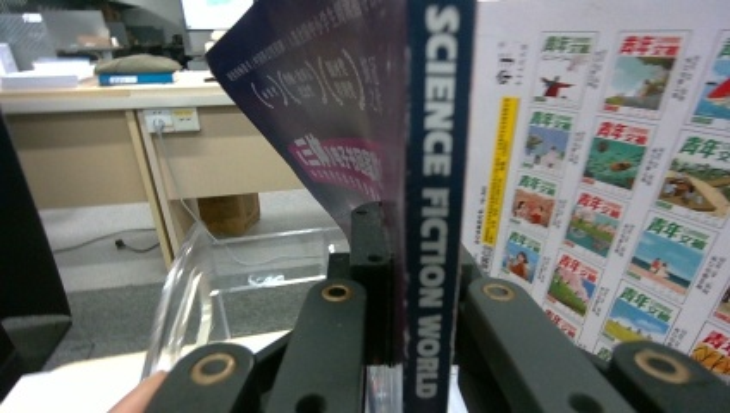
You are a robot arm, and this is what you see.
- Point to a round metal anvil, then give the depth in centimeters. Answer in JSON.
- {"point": null, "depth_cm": null}
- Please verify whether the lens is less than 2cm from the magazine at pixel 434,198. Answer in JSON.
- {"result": false}
